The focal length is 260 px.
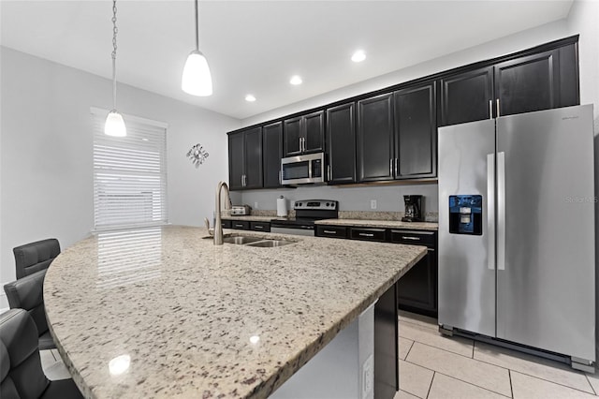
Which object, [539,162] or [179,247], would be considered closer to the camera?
[179,247]

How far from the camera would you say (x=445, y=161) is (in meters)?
2.28

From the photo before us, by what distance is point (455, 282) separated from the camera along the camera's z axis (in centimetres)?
223

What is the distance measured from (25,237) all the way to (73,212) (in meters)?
0.48

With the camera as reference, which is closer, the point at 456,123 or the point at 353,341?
the point at 353,341

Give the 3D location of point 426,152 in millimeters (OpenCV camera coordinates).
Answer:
(1350, -503, 2777)

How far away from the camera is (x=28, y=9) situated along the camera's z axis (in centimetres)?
218

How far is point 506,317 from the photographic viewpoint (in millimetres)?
2008

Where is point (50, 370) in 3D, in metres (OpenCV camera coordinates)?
(-1.77, 1.21, 1.85)

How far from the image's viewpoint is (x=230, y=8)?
2.19 m

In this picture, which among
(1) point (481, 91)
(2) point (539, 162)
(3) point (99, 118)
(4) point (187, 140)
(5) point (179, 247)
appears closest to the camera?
(5) point (179, 247)

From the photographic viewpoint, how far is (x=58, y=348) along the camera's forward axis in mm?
500

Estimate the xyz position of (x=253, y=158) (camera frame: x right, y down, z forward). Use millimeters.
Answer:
(-812, -714, 4574)

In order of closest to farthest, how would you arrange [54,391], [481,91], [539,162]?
[54,391] → [539,162] → [481,91]

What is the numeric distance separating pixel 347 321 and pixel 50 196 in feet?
12.4

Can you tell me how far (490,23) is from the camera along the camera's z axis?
7.96 feet

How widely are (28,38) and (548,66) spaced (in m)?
4.80

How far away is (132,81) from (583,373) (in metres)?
5.27

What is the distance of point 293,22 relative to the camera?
2.37 metres

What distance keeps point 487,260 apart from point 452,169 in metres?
0.78

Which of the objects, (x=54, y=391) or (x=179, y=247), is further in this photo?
(x=179, y=247)

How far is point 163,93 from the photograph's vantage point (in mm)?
3912

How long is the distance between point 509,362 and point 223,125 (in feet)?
16.3
